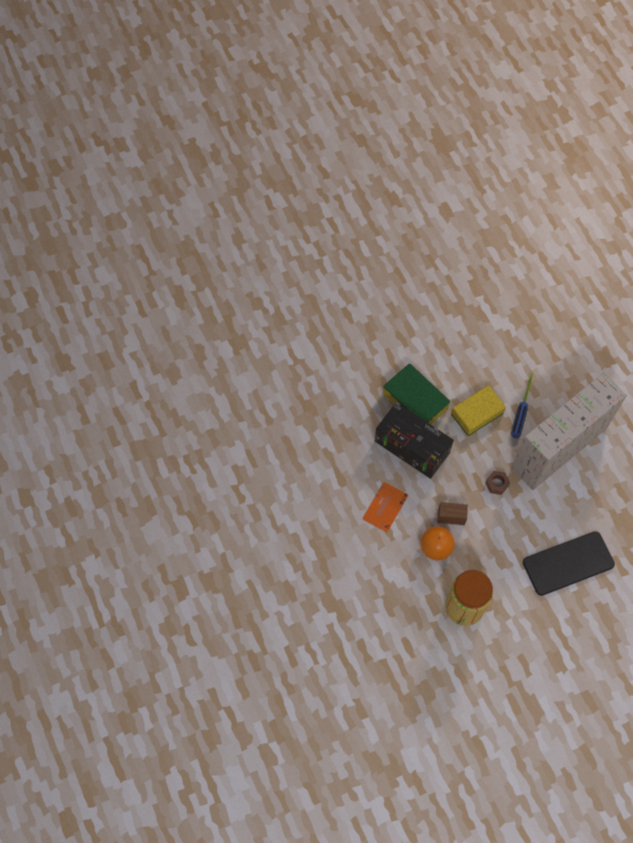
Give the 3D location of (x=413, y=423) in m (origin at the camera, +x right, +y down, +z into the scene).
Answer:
(0.181, 0.004, 2.203)

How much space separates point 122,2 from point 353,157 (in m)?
0.670

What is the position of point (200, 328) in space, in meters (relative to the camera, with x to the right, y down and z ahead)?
(-0.232, -0.187, 2.357)

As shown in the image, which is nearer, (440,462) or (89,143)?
(440,462)

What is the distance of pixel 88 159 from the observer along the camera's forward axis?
99.03 inches

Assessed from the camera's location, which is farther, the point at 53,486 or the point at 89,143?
the point at 89,143

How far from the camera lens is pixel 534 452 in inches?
82.97

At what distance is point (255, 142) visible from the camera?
8.317 feet

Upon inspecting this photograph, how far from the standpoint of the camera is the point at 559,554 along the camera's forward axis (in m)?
2.168

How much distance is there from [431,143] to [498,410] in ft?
2.134

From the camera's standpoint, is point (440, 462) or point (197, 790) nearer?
point (197, 790)

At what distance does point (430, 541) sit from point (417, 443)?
187 mm

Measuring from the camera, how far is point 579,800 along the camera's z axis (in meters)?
2.005

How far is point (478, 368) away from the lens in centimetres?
232.6

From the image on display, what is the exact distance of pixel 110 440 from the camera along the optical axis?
2.260 m

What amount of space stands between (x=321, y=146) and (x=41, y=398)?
0.809 m

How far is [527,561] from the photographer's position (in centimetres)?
216.3
